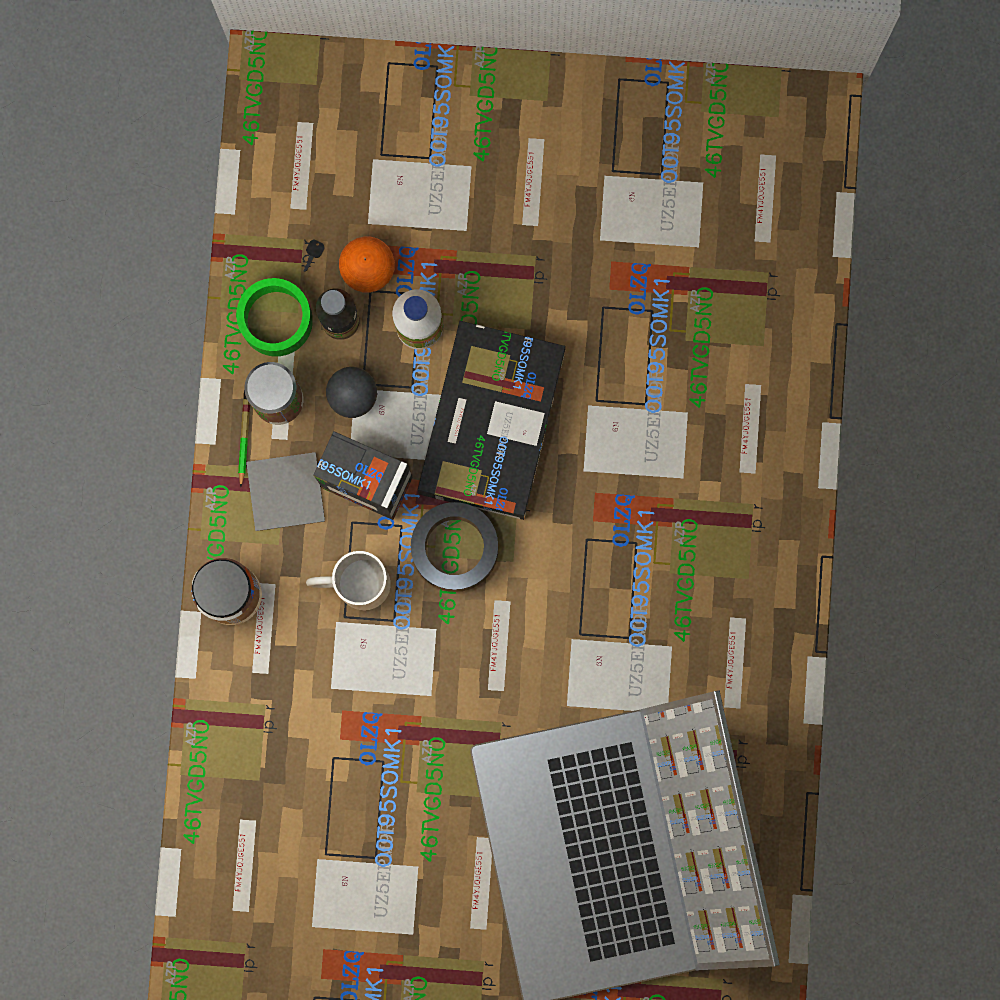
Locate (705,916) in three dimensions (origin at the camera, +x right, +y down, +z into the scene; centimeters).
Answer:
(25.9, 52.6, 349.8)

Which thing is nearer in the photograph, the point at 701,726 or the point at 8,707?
the point at 701,726

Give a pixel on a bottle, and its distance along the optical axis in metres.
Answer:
(337, 314), 3.510 metres

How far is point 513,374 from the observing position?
140.87 inches

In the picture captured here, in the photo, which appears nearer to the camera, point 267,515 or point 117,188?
point 267,515

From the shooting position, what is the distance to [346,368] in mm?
3589

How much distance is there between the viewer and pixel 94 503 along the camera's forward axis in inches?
177.71

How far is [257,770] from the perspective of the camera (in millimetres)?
3587

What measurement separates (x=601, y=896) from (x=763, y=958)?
265 mm

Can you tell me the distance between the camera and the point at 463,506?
357.0 cm

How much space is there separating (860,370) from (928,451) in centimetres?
17.2

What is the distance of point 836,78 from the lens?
3.671m

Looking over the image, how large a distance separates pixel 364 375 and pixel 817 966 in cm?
141.5

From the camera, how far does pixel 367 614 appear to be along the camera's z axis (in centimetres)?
360.6

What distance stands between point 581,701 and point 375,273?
2.018 ft

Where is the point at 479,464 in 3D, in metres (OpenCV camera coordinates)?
(-0.026, -0.046, 3.567)

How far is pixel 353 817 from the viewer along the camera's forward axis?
11.744 feet

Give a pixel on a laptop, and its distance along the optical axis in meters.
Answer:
(623, 850), 3.559 meters
